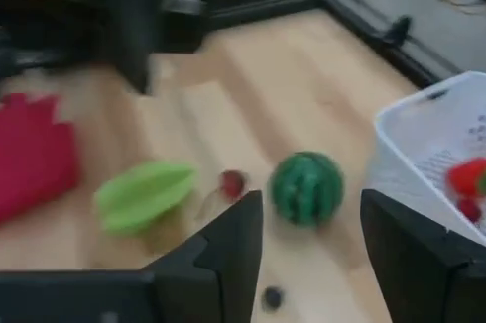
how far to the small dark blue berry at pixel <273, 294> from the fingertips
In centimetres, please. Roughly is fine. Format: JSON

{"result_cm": 15}

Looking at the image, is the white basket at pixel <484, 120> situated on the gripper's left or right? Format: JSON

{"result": "right"}

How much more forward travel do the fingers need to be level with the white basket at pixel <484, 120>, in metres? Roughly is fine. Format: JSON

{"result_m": 0.21}

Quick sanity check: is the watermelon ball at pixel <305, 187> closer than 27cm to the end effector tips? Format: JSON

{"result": true}

